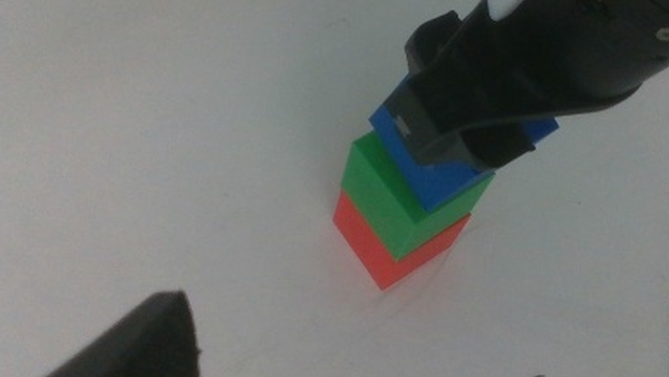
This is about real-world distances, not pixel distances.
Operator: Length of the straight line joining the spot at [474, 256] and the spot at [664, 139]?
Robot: ~6.5 inches
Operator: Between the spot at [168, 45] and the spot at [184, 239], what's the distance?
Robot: ~5.5 inches
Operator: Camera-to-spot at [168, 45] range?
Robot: ~20.7 inches
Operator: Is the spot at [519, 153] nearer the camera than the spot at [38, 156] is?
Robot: yes
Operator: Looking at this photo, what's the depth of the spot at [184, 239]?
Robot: ~18.2 inches
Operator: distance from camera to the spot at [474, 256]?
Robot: ~18.4 inches
